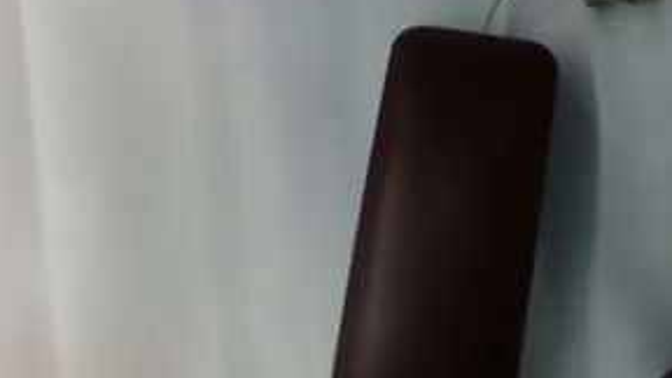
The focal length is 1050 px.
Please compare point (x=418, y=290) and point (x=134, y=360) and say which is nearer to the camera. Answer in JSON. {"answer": "point (x=418, y=290)"}
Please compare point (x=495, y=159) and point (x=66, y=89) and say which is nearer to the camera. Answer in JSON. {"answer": "point (x=495, y=159)"}
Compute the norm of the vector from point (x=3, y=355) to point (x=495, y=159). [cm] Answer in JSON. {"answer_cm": 15}
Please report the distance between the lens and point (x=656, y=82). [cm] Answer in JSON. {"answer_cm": 29}
